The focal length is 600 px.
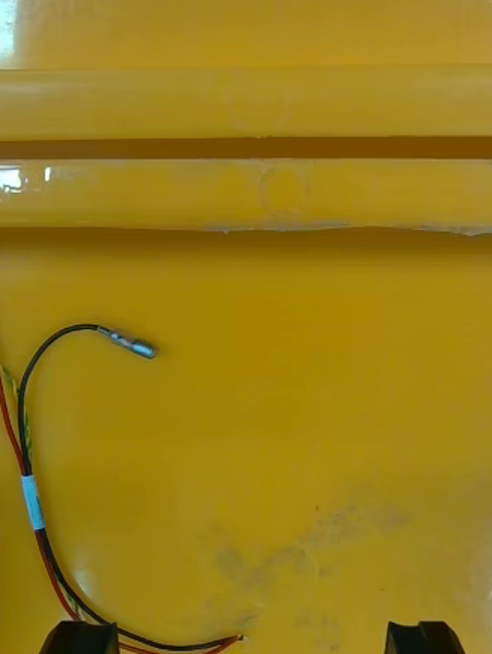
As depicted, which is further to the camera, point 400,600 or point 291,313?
point 400,600

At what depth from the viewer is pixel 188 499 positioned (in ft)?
0.74

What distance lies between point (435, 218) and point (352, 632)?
18.0cm

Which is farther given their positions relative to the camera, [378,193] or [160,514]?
[160,514]

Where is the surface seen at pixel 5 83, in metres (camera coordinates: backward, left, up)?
(-0.134, 0.053, 0.054)

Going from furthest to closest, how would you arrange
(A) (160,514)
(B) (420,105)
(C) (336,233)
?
(A) (160,514)
(C) (336,233)
(B) (420,105)

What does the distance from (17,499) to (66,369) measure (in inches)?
2.30

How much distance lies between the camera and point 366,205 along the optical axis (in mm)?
134

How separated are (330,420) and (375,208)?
10.1cm

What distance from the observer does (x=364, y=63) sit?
0.617ft

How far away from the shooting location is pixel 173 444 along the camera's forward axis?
0.22 meters

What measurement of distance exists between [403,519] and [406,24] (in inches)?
6.75

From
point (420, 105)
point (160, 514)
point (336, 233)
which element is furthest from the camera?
point (160, 514)

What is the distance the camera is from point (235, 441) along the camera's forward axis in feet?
0.72

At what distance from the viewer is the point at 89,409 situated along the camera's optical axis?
21.9 cm

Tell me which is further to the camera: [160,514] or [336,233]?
[160,514]

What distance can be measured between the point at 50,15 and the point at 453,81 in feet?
0.43

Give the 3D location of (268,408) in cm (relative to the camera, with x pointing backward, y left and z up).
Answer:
(-21.5, -0.8, -3.0)

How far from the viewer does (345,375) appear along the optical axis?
211mm

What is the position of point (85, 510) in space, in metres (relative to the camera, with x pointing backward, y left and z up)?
(-0.228, 0.062, -0.071)

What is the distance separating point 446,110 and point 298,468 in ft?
0.45

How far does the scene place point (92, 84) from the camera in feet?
0.43

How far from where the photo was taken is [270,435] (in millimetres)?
218
